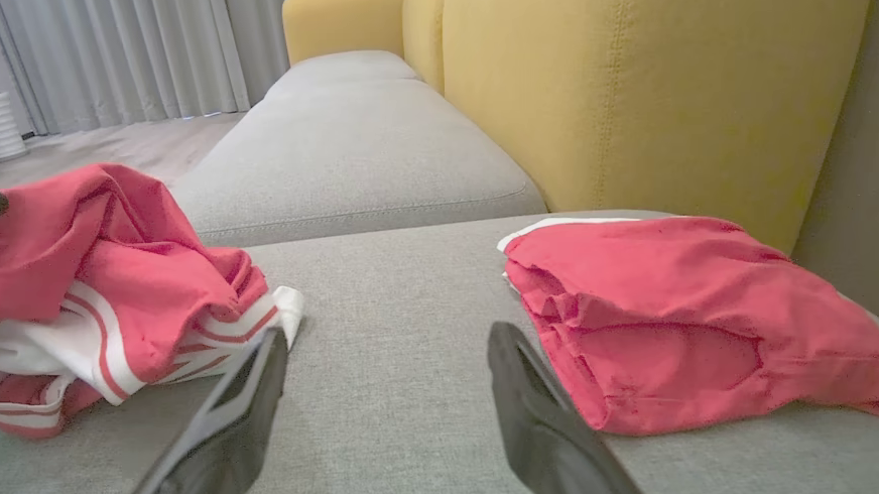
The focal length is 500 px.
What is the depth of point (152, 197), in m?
0.30
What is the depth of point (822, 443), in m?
0.22
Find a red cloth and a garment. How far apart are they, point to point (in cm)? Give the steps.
Red cloth: at (696, 333), depth ~ 24.6 cm
Garment: at (82, 299), depth ~ 25.9 cm
Difference across the image ~ 31.5 cm
Depth difference = 25.9 - 24.6 = 1.3 cm
Total distance = sqrt(difference across the image**2 + depth difference**2) = sqrt(31.5**2 + 1.3**2) = 31.5 cm
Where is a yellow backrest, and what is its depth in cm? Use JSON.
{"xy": [655, 15], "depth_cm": 50.5}
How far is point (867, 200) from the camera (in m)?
0.56
